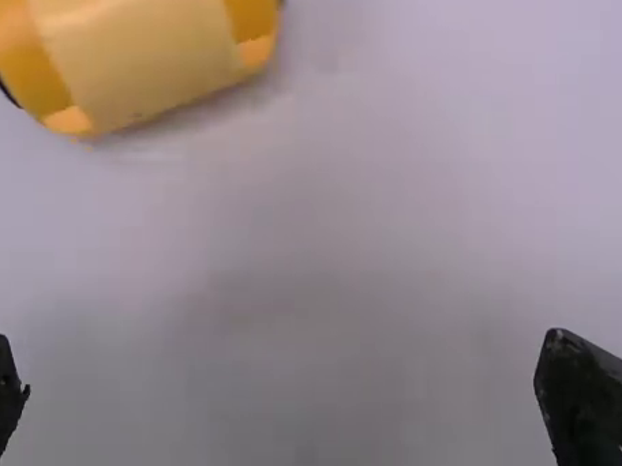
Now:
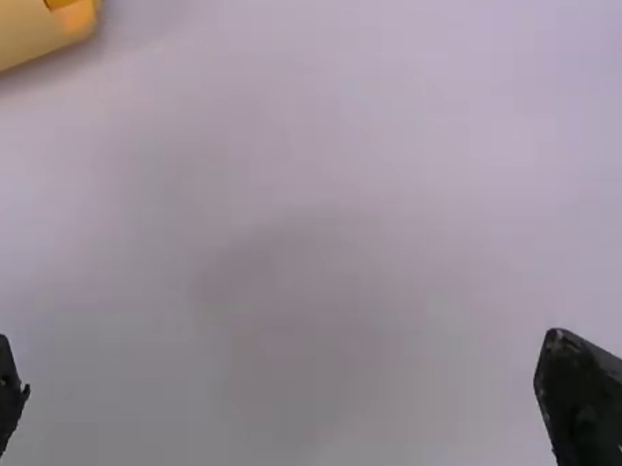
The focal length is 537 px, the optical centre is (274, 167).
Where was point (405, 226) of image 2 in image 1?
[613, 302]
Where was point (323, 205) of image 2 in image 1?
[513, 270]
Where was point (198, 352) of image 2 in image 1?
[361, 431]
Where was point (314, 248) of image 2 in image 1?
[500, 320]
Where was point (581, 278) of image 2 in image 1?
out of view
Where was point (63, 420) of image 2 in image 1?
out of view
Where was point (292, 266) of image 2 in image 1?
[474, 340]
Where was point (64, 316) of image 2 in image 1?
[219, 376]
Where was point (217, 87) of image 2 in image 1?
[395, 130]
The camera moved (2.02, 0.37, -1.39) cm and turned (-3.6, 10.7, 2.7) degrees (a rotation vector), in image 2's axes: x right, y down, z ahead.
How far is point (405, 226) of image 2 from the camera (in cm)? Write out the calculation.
Same point in image 1: (613, 302)
Lens distortion: small
Without the rotation = (613, 302) rotated by (3.6, -10.7, -2.7) degrees = (488, 244)
Disparity in x = 488 - 405 = 83 px
Pixels from centre = 488 - 274 = 214 px
Depth = (focal length * move right - pixels from centre * move ahead) / disparity = (537 * 2.02 - 214 * (-1.39)) / 83 = (1084.74 - (-297.46)) / 83 = 1382.2 / 83 = 16.7 cm
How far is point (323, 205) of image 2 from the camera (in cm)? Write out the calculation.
Same point in image 1: (513, 270)
Lens distortion: small
Without the rotation = (513, 270) rotated by (3.6, -10.7, -2.7) degrees = (403, 222)
Disparity in x = 403 - 323 = 80 px
Pixels from centre = 403 - 274 = 129 px
Depth = (focal length * move right - pixels from centre * move ahead) / disparity = (537 * 2.02 - 129 * (-1.39)) / 80 = (1084.74 - (-179.31)) / 80 = 1264.05 / 80 = 15.8 cm
